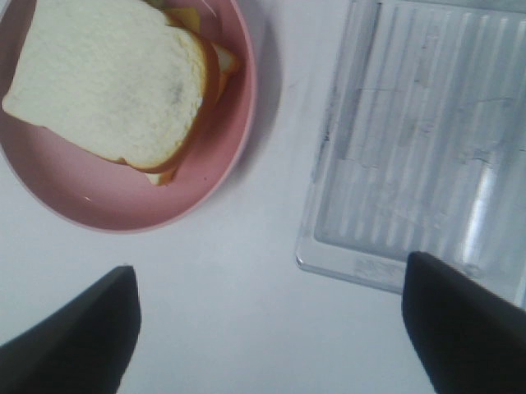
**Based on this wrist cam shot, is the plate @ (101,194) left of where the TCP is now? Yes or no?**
yes

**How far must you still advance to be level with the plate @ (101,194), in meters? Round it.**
0.20

